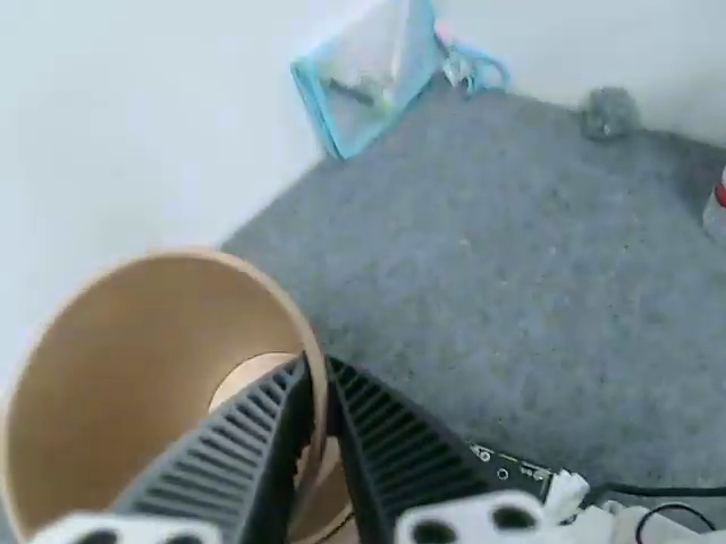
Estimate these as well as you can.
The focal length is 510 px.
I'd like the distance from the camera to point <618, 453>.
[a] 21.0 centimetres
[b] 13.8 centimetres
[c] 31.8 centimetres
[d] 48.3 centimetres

[c]

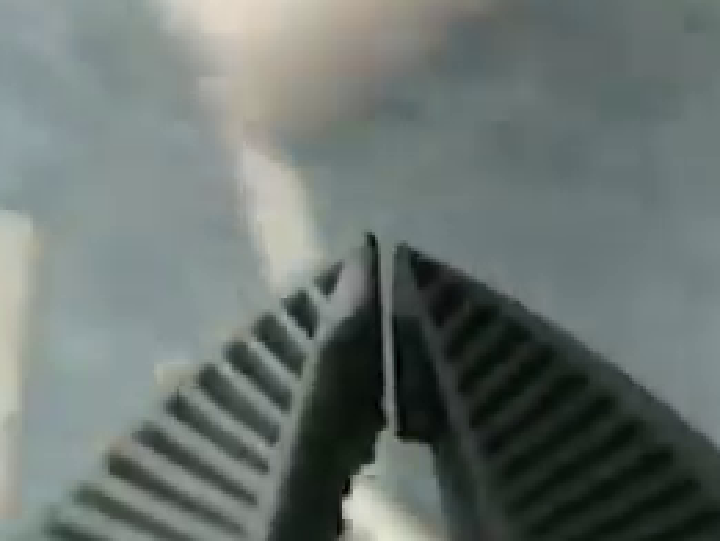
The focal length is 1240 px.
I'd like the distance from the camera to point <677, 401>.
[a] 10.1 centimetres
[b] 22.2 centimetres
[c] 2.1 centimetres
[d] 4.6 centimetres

[b]

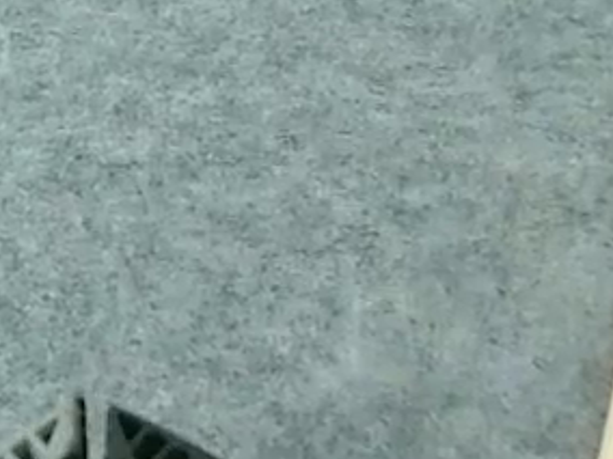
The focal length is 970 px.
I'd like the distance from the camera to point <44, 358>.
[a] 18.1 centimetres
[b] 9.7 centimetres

[a]

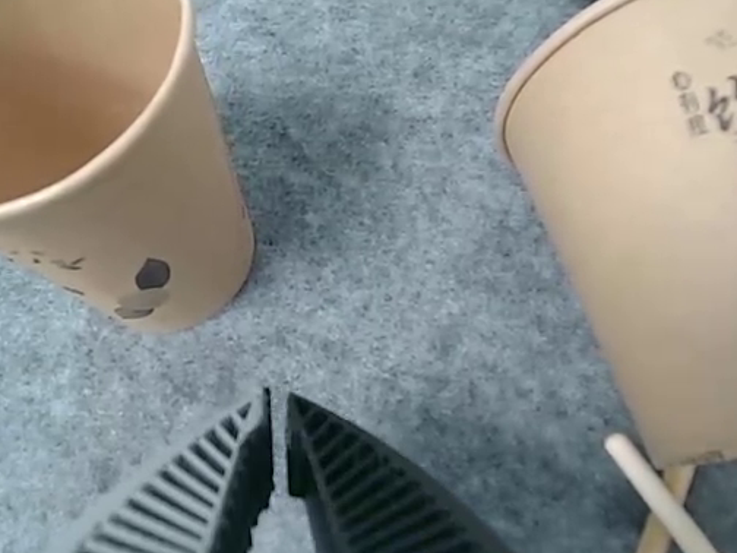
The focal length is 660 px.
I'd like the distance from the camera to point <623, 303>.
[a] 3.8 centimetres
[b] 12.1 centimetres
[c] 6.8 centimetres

[b]

